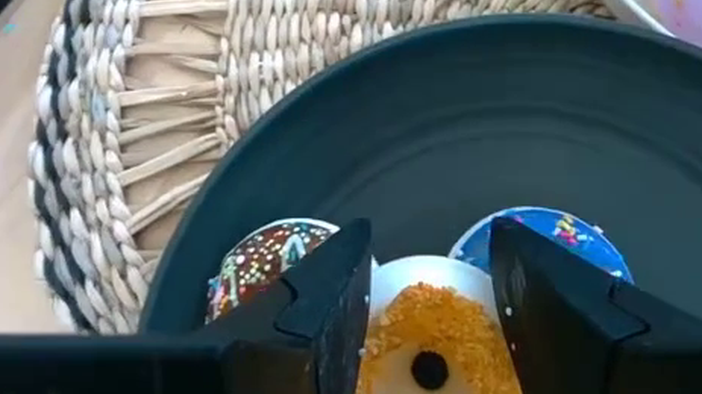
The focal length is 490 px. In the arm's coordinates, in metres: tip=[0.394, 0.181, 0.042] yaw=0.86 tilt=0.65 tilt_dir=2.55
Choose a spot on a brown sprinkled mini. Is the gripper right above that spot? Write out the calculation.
Brown sprinkled mini: pixel (261, 267)
Going straight down, the gripper lands at: (435, 251)
Error right in the picture: about -0.044 m
Error up in the picture: about -0.004 m
Picture right, in the arm's axes = (cos(yaw), sin(yaw)) = (cos(0.86), sin(0.86)) = (0.652, 0.758)
Picture up, in the arm's axes = (-sin(yaw), cos(yaw)) = (-0.758, 0.652)
Move = error right * picture right + error up * picture up = -0.044 * (0.652, 0.758) + (-0.004) * (-0.758, 0.652) = (-0.026, -0.036) m
Target = tip + move = (0.394, 0.181) + (-0.026, -0.036) = (0.368, 0.145) m
Length of the move = sqrt((-0.026)^2 + (-0.036)^2) = 0.044 m
Lined up (within 0.02 m)? 0.044 >= 0.02, so no
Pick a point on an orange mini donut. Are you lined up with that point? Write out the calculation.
Orange mini donut: pixel (422, 331)
Going straight down, the gripper lands at: (435, 251)
Error right in the picture: about -0.003 m
Error up in the picture: about -0.018 m
Picture right, in the arm's axes = (cos(yaw), sin(yaw)) = (cos(0.86), sin(0.86)) = (0.652, 0.758)
Picture up, in the arm's axes = (-sin(yaw), cos(yaw)) = (-0.758, 0.652)
Move = error right * picture right + error up * picture up = -0.003 * (0.652, 0.758) + (-0.018) * (-0.758, 0.652) = (0.012, -0.014) m
Target = tip + move = (0.394, 0.181) + (0.012, -0.014) = (0.406, 0.167) m
Length of the move = sqrt(0.012^2 + (-0.014)^2) = 0.018 m
Lined up (within 0.02 m)? 0.018 < 0.02, so yes
